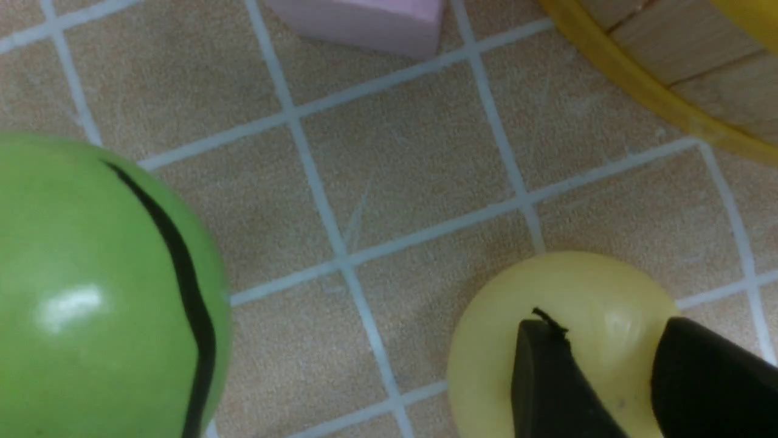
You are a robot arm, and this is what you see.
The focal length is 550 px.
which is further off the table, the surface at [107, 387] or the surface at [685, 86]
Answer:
the surface at [107, 387]
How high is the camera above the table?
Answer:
14.1 centimeters
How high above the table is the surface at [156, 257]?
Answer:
5.2 centimeters
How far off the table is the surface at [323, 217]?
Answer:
0.0 centimeters
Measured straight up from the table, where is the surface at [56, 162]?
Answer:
5.3 centimeters
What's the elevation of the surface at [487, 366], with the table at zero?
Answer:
2.1 centimeters
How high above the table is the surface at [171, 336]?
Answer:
5.2 centimeters
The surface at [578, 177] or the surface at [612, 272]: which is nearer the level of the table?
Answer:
the surface at [578, 177]
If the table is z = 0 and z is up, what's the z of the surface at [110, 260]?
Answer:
5.8 centimeters
